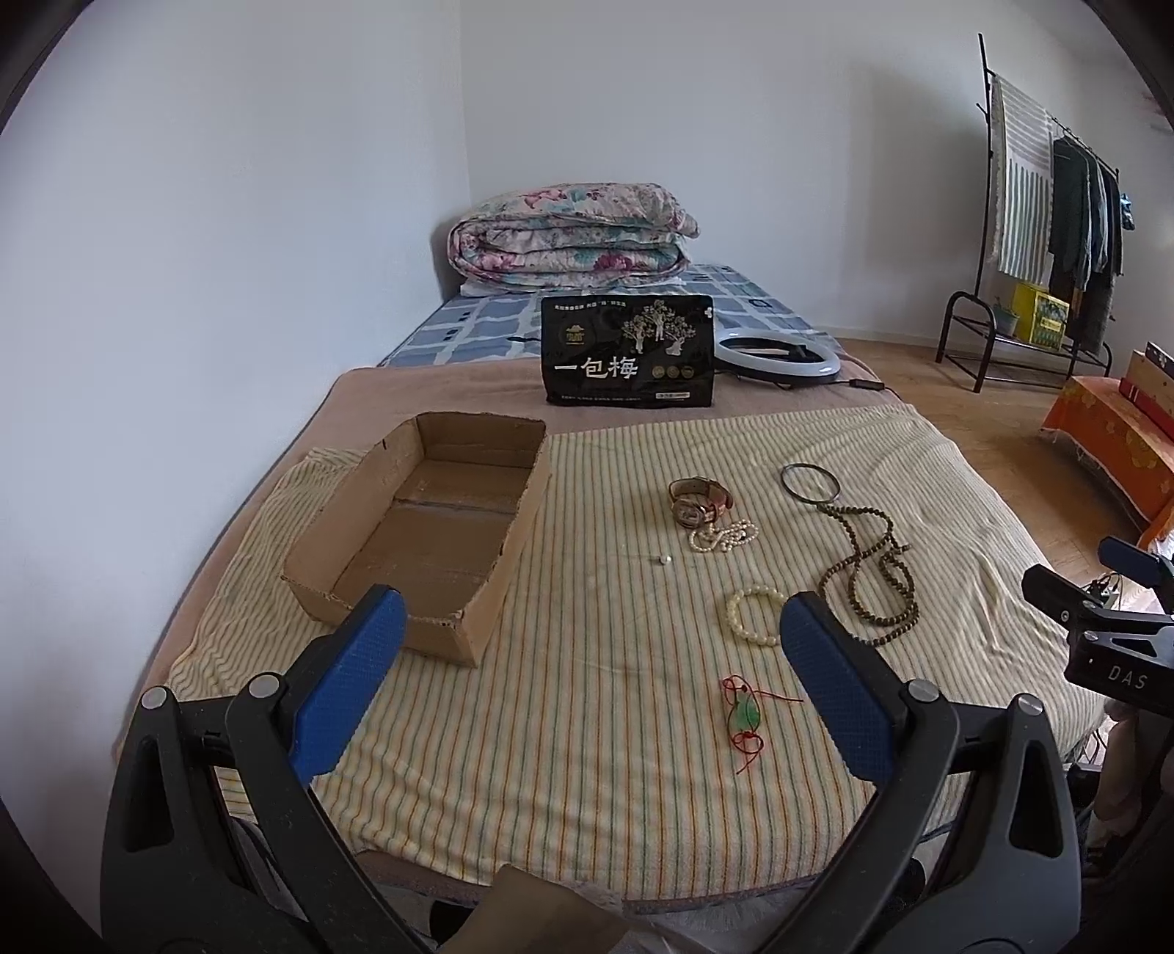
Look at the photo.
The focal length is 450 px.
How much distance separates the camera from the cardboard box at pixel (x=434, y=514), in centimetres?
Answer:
The cardboard box at pixel (x=434, y=514) has a depth from the camera of 43.1 centimetres.
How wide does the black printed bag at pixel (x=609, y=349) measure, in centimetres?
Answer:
For the black printed bag at pixel (x=609, y=349), the width is 15.0 centimetres.
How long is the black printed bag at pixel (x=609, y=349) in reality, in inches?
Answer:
A ruler laid along the black printed bag at pixel (x=609, y=349) would read about 9.1 inches.
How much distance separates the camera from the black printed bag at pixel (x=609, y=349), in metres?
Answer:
Looking through the camera, the black printed bag at pixel (x=609, y=349) is about 0.597 metres away.
